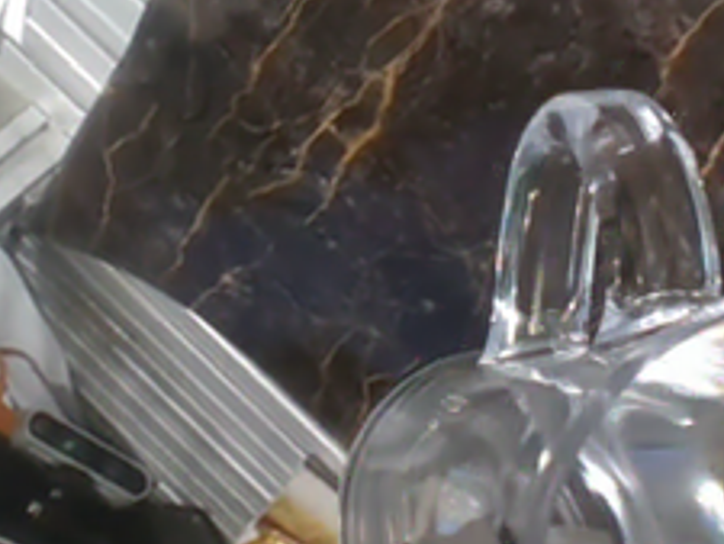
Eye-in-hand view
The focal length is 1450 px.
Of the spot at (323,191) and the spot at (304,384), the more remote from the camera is the spot at (304,384).
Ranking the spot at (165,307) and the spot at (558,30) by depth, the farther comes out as the spot at (165,307).
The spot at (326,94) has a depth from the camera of 0.513 m.
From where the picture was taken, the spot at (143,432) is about 0.804 m away.
